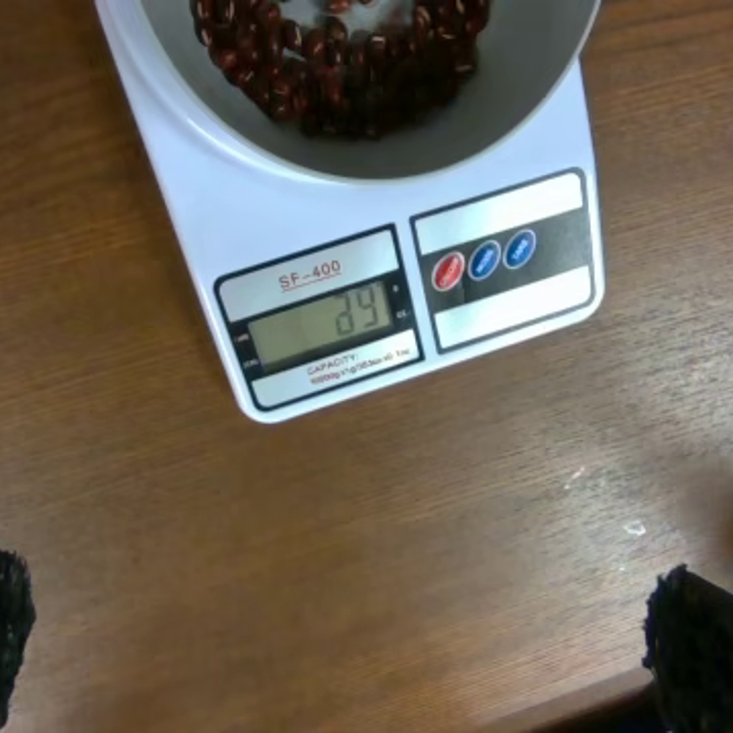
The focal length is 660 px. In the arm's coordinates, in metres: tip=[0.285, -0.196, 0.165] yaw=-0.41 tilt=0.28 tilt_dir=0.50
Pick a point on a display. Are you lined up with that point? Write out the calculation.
Display: at (330, 322)
Going straight down, the gripper lands at: (275, 360)
Error right in the picture ≈ 0.020 m
Error up in the picture ≈ 0.014 m
Picture right, in the arm's axes = (cos(yaw), sin(yaw)) = (cos(-0.41), sin(-0.41)) = (0.917, -0.399)
Picture up, in the arm's axes = (-sin(yaw), cos(yaw)) = (0.399, 0.917)
Move = error right · picture right + error up · picture up = 0.020 · (0.917, -0.399) + 0.014 · (0.399, 0.917) = (0.024, 0.005) m
Goal = tip + move = (0.285, -0.196) + (0.024, 0.005) = (0.309, -0.191) m
Distance to move = √(0.024² + 0.005²) = 0.025 m
Lined up (within 0.02 m)? 0.025 ≥ 0.02, so no
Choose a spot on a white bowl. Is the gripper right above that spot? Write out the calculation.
White bowl: at (528, 43)
Going straight down, the gripper lands at: (275, 360)
Error right in the picture ≈ 0.069 m
Error up in the picture ≈ 0.101 m
Picture right, in the arm's axes = (cos(yaw), sin(yaw)) = (cos(-0.41), sin(-0.41)) = (0.917, -0.399)
Picture up, in the arm's axes = (-sin(yaw), cos(yaw)) = (0.399, 0.917)
Move = error right · picture right + error up · picture up = 0.069 · (0.917, -0.399) + 0.101 · (0.399, 0.917) = (0.104, 0.065) m
Goal = tip + move = (0.285, -0.196) + (0.104, 0.065) = (0.389, -0.131) m
Distance to move = √(0.104² + 0.065²) = 0.123 m
Lined up (within 0.02 m)? 0.123 ≥ 0.02, so no
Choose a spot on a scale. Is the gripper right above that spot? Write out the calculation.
Scale: at (371, 282)
Going straight down, the gripper lands at: (275, 360)
Error right in the picture ≈ 0.035 m
Error up in the picture ≈ 0.029 m
Picture right, in the arm's axes = (cos(yaw), sin(yaw)) = (cos(-0.41), sin(-0.41)) = (0.917, -0.399)
Picture up, in the arm's axes = (-sin(yaw), cos(yaw)) = (0.399, 0.917)
Move = error right · picture right + error up · picture up = 0.035 · (0.917, -0.399) + 0.029 · (0.399, 0.917) = (0.044, 0.013) m
Goal = tip + move = (0.285, -0.196) + (0.044, 0.013) = (0.329, -0.183) m
Distance to move = √(0.044² + 0.013²) = 0.046 m
Lined up (within 0.02 m)? 0.046 ≥ 0.02, so no
